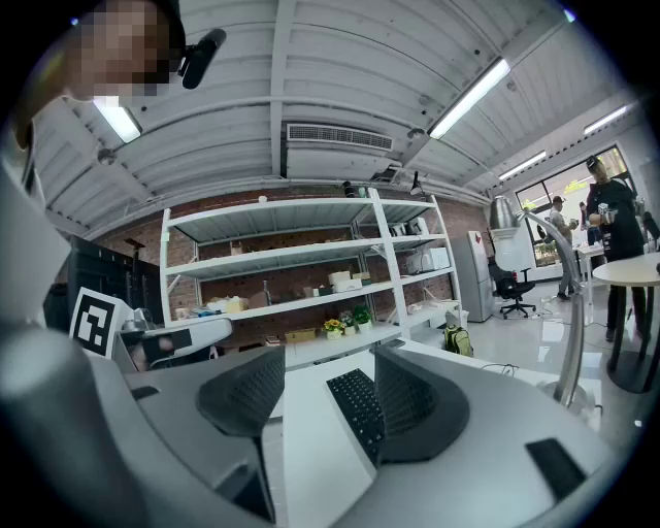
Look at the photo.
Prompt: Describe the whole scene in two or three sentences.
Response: A wide, fisheye view looks past two dark gripper fingers toward a white desk with a black keyboard and a tall white shelving unit against a brick wall. Potted flowers and assorted items sit on and around the shelves, and a person with a blurred face leans in at the upper left. On the right, people stand near a window and a round table, with a black office chair and a grey cabinet-like unit nearby.

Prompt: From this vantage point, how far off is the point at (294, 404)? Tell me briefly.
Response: 0.38 meters or so.

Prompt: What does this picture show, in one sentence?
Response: It shows a gripper's view of a bright indoor workspace with white shelves, a desk holding a keyboard, and several people around the room.

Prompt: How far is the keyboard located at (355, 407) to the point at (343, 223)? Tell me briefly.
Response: Around 1.93 meters.

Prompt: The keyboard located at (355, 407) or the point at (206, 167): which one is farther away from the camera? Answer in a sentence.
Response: The point at (206, 167) lies farther out.

